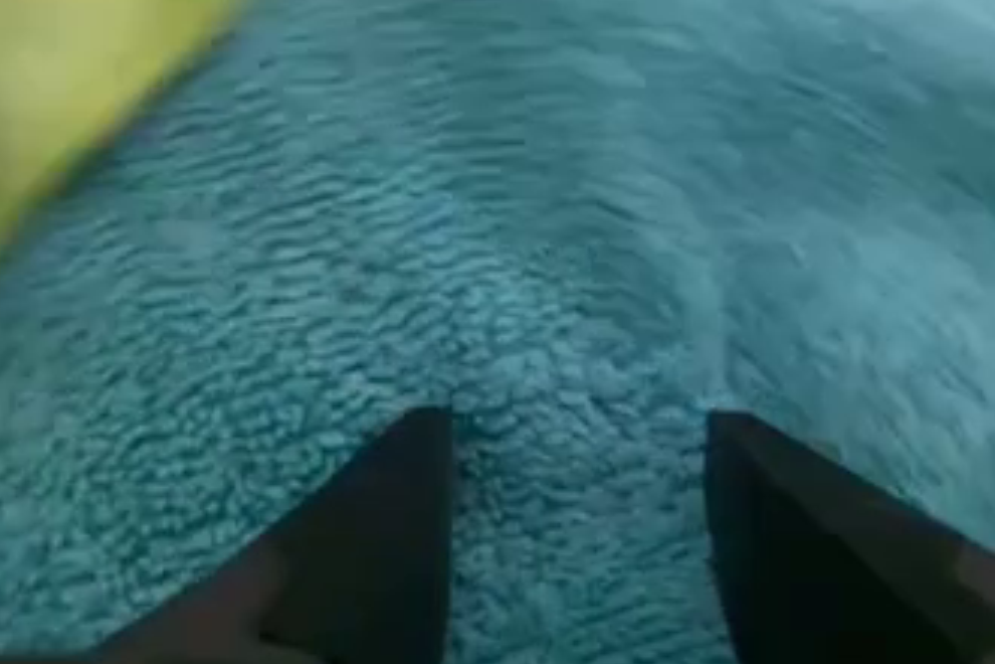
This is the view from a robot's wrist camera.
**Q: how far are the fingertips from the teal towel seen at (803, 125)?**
51 millimeters

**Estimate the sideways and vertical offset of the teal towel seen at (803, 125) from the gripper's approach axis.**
27 millimeters right; 34 millimeters up

